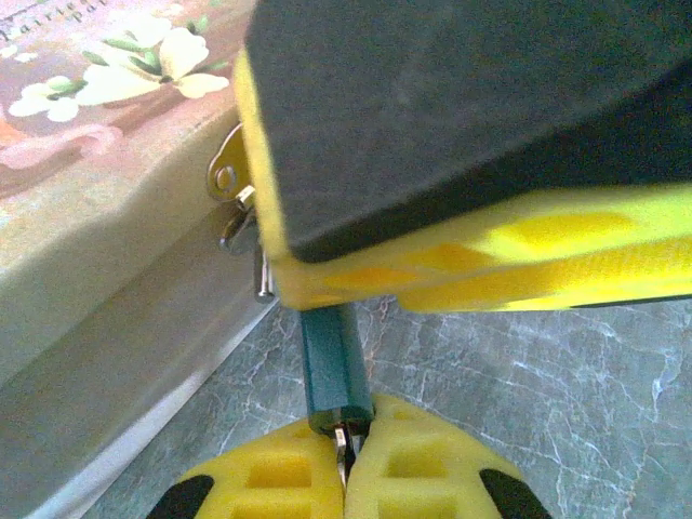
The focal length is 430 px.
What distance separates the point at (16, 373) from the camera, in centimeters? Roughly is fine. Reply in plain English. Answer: Along the camera's viewing axis, the point at (16, 373) is 7 centimeters out.
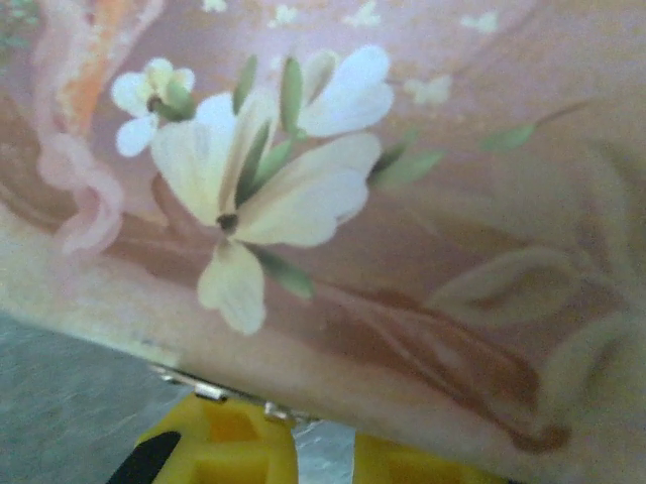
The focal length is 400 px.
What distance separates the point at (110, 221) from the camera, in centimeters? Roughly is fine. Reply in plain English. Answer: Along the camera's viewing axis, the point at (110, 221) is 8 centimeters out.
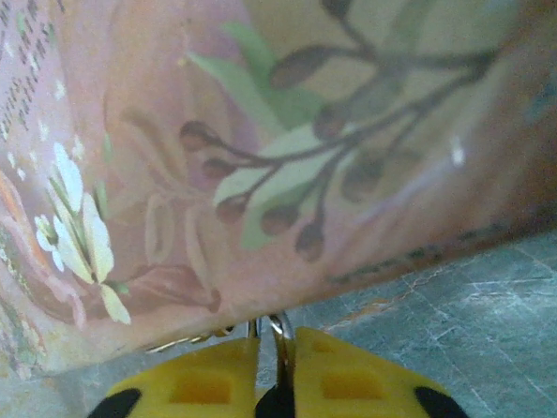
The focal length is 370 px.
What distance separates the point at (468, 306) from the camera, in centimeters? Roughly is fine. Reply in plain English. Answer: Along the camera's viewing axis, the point at (468, 306) is 12 centimeters out.
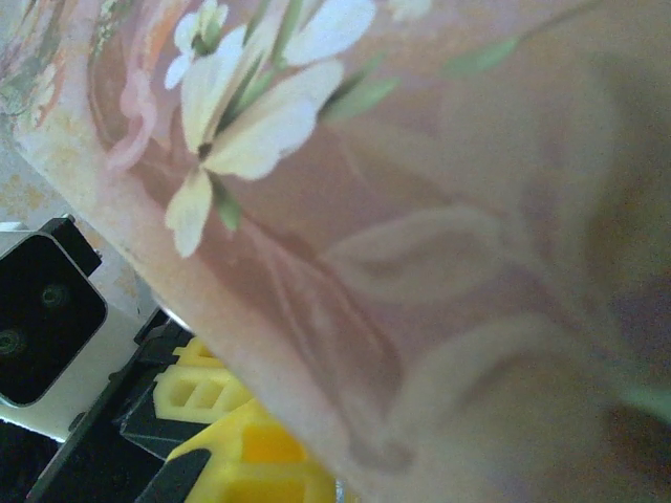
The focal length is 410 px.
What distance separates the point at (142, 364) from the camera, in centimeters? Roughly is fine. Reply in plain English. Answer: Along the camera's viewing axis, the point at (142, 364) is 15 centimeters out.
